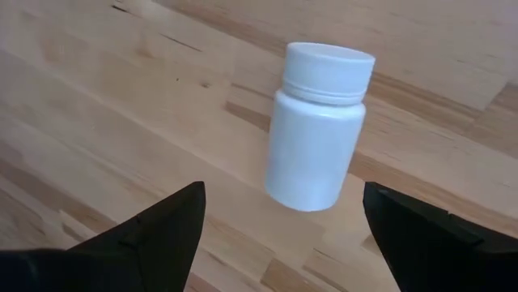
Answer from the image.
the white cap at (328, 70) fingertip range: 5.0cm
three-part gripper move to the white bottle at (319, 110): 1.1cm to the right / 3.3cm up / 0.4cm forward
